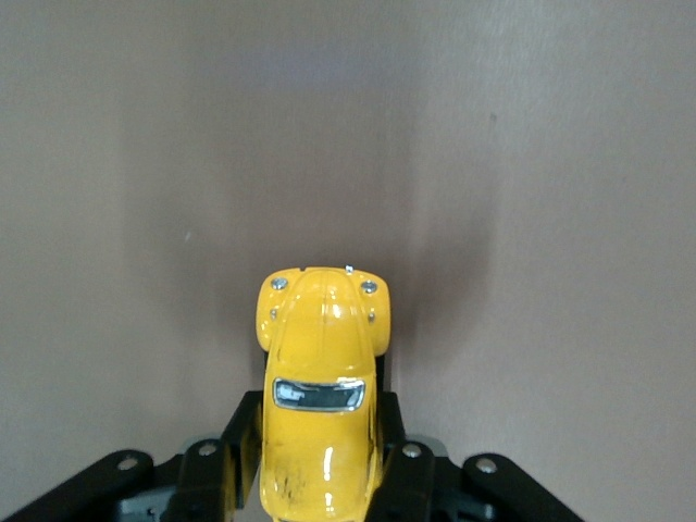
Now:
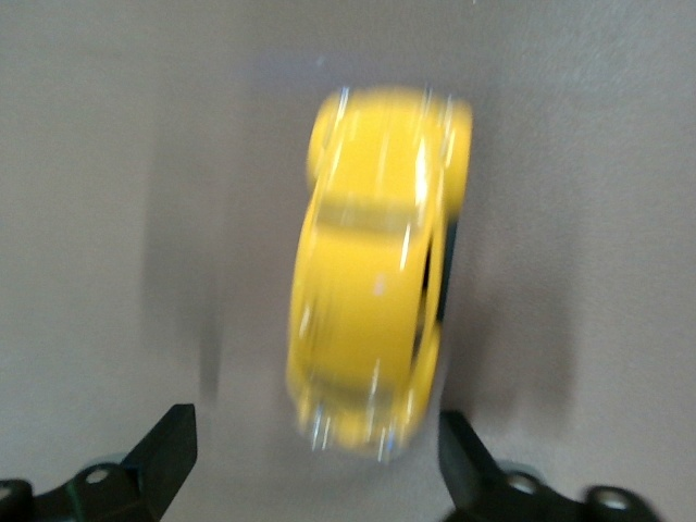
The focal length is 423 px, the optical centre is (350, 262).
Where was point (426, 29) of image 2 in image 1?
[272, 220]
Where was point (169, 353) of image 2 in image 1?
hidden
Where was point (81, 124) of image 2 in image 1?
out of view
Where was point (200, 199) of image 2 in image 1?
[103, 358]
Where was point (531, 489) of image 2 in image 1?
on the gripper
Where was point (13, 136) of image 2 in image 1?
out of view
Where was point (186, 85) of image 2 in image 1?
[78, 263]
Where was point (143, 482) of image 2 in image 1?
on the gripper
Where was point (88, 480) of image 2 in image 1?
on the gripper
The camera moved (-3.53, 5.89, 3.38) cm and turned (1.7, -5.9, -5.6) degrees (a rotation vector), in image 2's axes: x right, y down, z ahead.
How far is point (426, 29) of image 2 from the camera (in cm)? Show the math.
Same point in image 1: (272, 220)
Lens distortion: small
Without the rotation = (272, 220) rotated by (-1.7, 5.9, 5.6) degrees = (320, 228)
Disparity in y = 228 − 29 = 199 px
Pixels from centre = 228 − 262 = -34 px
Depth = (focal length × move down − pixels from centre × move ahead) ÷ disparity = (423 × 5.89 − (-34) × 3.38) ÷ 199 = (2491.47 − (-114.92)) ÷ 199 = 2606.39 ÷ 199 = 13.1 cm
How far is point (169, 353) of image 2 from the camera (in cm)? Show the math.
Same point in image 1: hidden, so can't triangulate
Depth ≈ 15.9 cm
